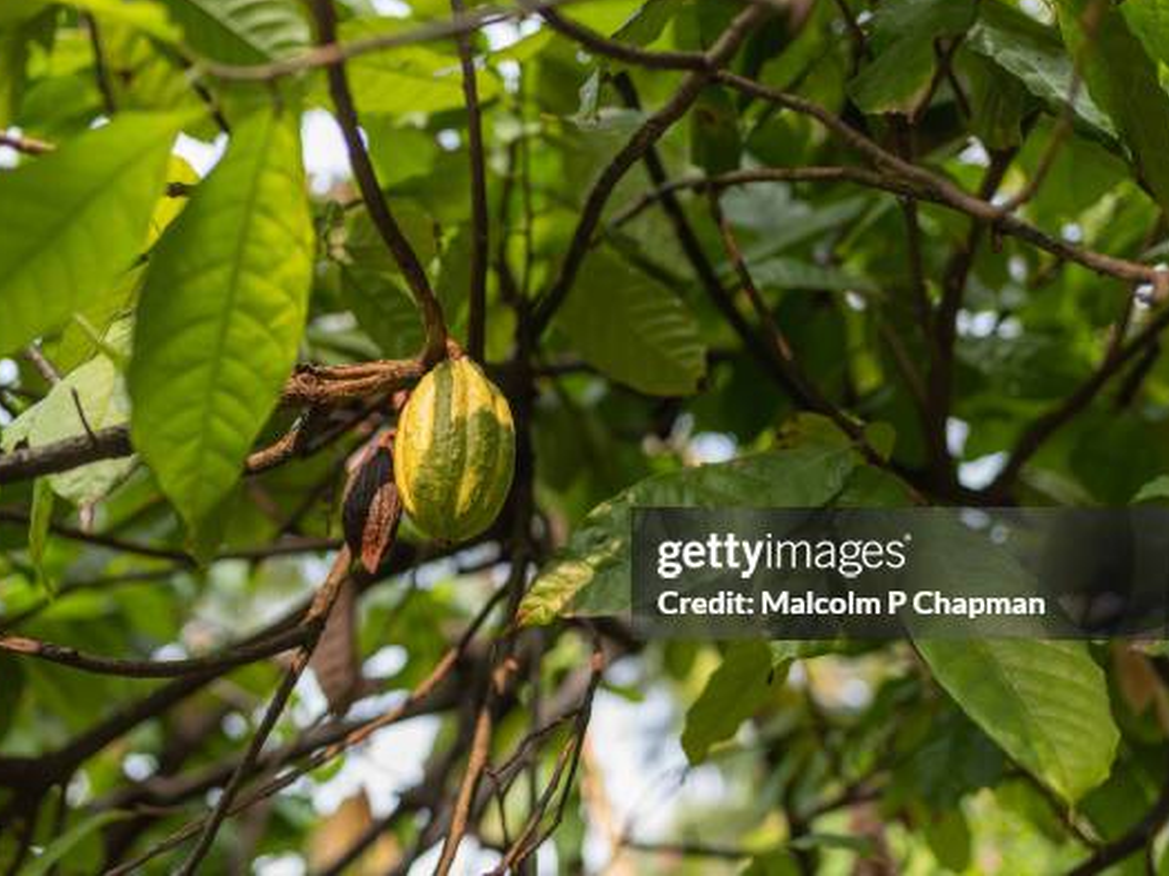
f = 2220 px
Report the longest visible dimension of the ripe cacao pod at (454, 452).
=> 0.4 feet
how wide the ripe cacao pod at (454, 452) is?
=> 0.3 feet
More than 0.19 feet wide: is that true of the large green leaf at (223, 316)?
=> Yes
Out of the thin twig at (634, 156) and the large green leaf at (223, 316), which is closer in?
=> The large green leaf
